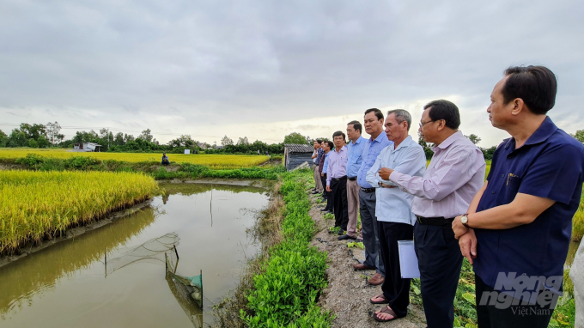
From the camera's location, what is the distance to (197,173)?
18.1 m

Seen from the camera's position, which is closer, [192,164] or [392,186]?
[392,186]

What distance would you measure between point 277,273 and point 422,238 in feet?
6.12

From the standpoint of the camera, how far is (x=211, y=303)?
149 inches

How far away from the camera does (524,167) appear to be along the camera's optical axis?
113 centimetres

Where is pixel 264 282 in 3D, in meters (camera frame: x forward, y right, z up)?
(3.04, -0.33, -1.39)

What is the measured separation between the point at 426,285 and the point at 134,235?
24.4 ft

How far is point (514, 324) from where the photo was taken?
116 centimetres

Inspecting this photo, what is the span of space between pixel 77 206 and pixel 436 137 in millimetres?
8290

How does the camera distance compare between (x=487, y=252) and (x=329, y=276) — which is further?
(x=329, y=276)

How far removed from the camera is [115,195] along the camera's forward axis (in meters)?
8.48

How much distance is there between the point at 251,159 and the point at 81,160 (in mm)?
13160

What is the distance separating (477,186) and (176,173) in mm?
18398

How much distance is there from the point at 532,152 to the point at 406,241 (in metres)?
1.05

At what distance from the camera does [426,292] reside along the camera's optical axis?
1.71m

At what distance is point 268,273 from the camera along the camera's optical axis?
3.23 metres

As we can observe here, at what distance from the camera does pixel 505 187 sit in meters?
1.21

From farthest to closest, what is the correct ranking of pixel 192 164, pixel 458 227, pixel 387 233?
pixel 192 164 > pixel 387 233 > pixel 458 227

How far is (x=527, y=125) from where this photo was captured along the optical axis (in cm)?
116

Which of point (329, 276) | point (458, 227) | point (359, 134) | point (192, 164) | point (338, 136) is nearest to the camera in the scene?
point (458, 227)

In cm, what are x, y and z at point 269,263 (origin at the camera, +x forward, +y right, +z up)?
(355, -31, -135)

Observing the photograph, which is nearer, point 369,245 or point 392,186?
point 392,186

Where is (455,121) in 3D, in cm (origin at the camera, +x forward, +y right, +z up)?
(171, 108, 28)
